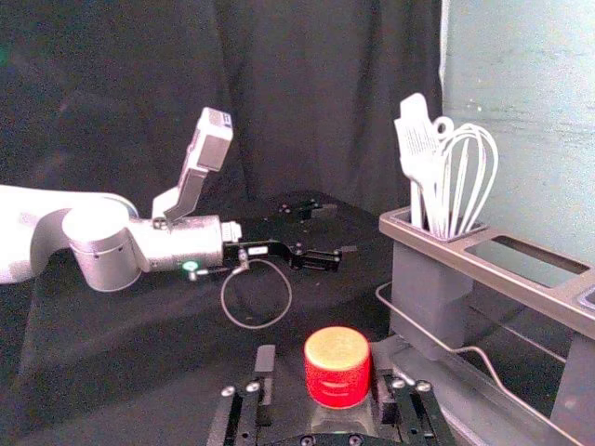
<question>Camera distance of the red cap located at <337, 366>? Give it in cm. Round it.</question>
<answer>16 cm</answer>
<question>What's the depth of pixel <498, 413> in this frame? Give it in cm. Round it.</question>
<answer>31 cm</answer>
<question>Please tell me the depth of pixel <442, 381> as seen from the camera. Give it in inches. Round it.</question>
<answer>13 in</answer>
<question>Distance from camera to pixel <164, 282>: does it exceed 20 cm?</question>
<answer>Yes</answer>
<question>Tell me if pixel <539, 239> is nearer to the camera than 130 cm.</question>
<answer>Yes</answer>
